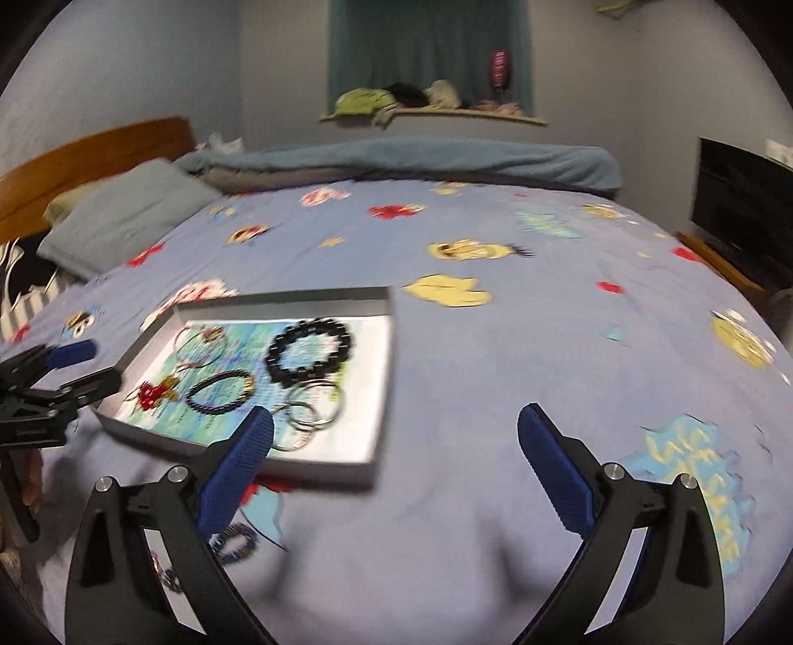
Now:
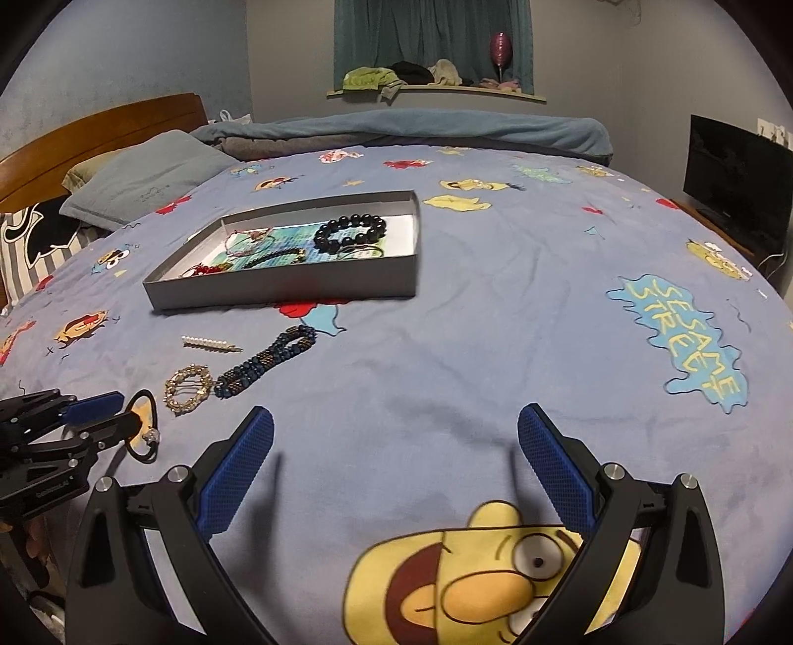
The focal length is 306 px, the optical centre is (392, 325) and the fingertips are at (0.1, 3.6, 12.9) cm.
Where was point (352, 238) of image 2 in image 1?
[307, 369]
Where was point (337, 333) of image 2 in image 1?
[282, 546]
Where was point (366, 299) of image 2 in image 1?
[315, 491]
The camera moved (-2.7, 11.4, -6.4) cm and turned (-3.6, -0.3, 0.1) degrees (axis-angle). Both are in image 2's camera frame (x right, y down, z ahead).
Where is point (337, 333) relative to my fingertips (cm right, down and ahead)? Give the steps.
Same point in image 1: (282, 546)
Lens distortion: too large to triangulate
Depth by eye ≈ 20.8 cm
Right of the camera = (x - centre x) * depth / focal length = (337 - 392) * 20.8 / 306 = -3.7 cm
Down from the camera = (y - centre y) * depth / focal length = (333 - 325) * 20.8 / 306 = 0.5 cm
From the fingertips = (right, down, depth) - fingertips = (-3.7, 0.5, 20.8) - (0.1, 3.6, 12.9) = (-3.8, -3.1, 7.9) cm
Would closing now pinch that exact spot? no
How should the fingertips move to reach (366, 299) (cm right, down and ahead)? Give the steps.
Same point in image 1: (315, 491)
Lens distortion: too large to triangulate
Depth by eye ≈ 23.8 cm
Right of the camera = (x - centre x) * depth / focal length = (366 - 392) * 23.8 / 306 = -2.0 cm
Down from the camera = (y - centre y) * depth / focal length = (299 - 325) * 23.8 / 306 = -2.0 cm
From the fingertips = (right, down, depth) - fingertips = (-2.0, -2.0, 23.8) - (0.1, 3.6, 12.9) = (-2.1, -5.6, 10.9) cm
Would closing now pinch that exact spot? no
